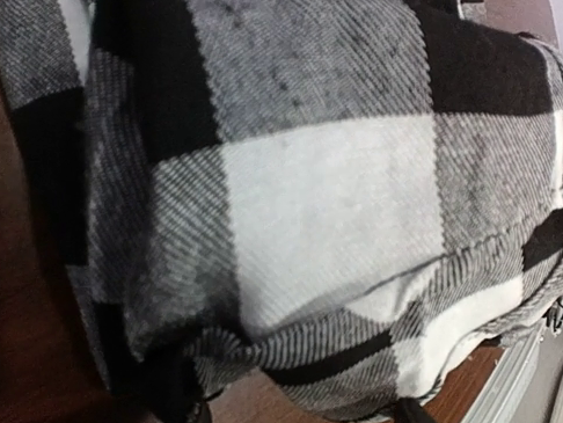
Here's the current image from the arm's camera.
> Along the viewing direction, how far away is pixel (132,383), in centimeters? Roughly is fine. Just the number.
7
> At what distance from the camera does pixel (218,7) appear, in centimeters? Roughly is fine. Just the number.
5
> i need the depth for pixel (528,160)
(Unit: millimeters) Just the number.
69
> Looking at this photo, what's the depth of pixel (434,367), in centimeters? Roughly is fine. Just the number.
8
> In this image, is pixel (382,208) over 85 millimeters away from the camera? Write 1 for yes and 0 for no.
0
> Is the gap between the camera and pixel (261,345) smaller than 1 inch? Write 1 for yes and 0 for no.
0
